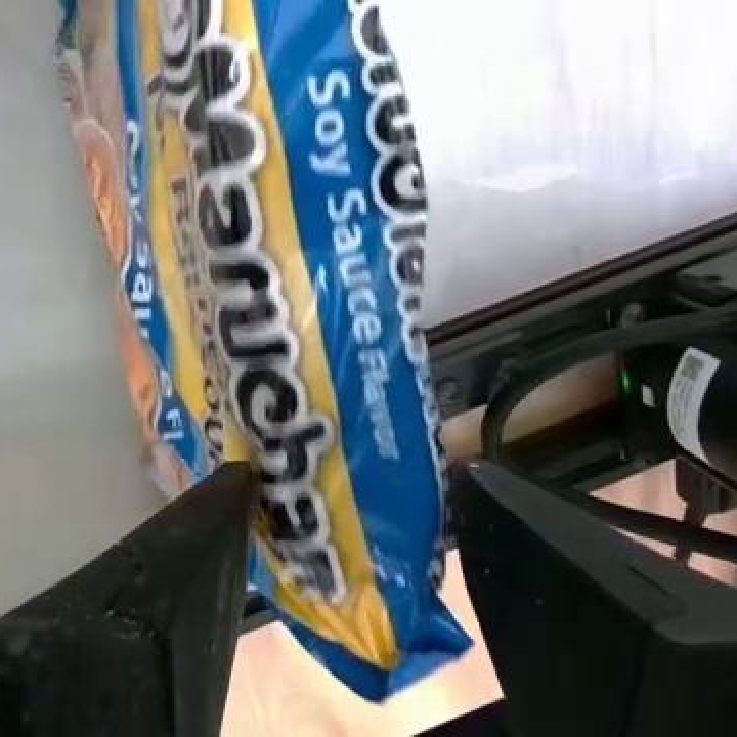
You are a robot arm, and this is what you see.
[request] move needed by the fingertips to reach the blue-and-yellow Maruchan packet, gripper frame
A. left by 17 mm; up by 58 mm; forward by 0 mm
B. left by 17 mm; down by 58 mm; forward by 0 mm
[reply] A
